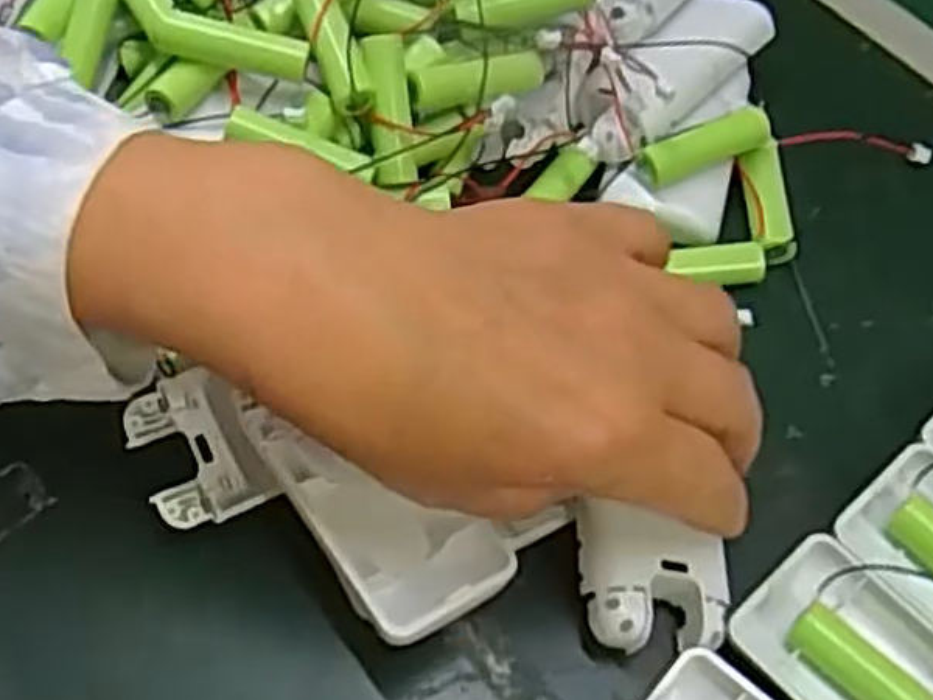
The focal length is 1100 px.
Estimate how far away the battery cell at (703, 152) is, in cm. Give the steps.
Edge pixels: (639, 172), (770, 121)
Real size ≈ 5.0 cm
Size in the image = √((770 − 639)² + (172 − 121)²) = 141 px
Depth = focal length × real size ÷ size in the image = 1100 × 5.0 ÷ 141 = 39.0 cm
